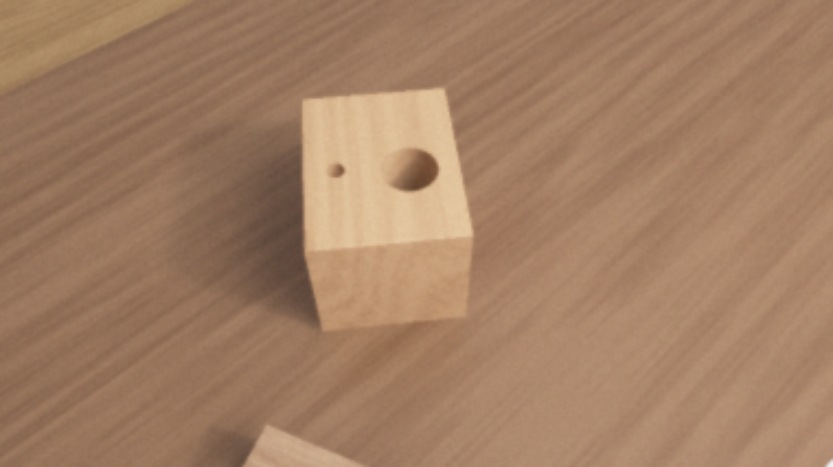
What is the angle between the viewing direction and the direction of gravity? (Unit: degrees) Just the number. 37
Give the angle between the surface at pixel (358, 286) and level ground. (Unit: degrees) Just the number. 90
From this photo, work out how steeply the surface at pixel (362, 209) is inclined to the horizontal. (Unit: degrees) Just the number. 0
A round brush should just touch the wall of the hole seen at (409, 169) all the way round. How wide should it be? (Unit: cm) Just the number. 1.9
